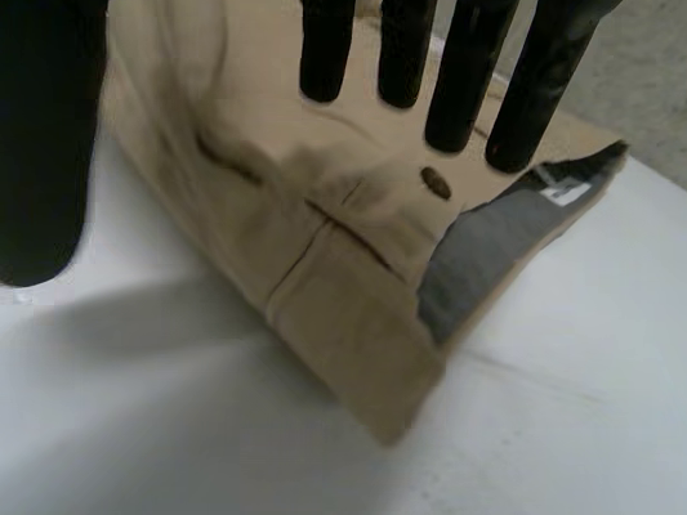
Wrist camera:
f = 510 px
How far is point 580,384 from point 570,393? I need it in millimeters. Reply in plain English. Close to 10 millimeters.
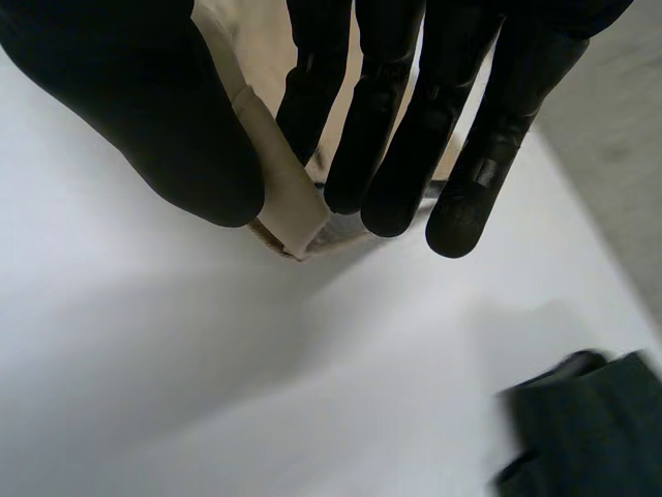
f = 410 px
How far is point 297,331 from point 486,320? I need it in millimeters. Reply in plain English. Close to 193 millimeters.
